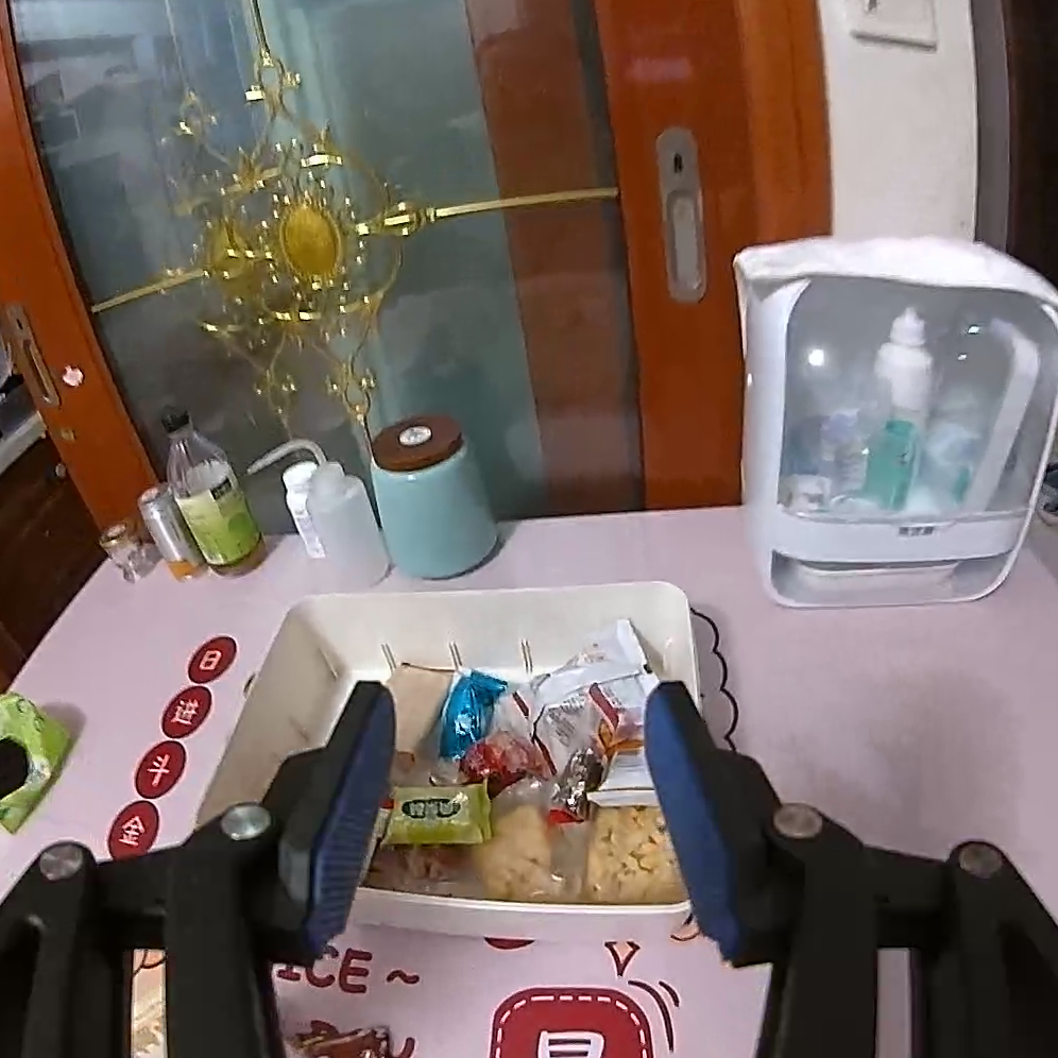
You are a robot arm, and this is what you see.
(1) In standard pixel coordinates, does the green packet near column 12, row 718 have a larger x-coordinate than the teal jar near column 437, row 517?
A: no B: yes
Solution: A
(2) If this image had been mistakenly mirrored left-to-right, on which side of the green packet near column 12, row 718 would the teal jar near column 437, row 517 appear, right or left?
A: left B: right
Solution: A
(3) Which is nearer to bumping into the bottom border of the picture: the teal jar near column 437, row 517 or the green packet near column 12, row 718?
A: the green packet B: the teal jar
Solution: A
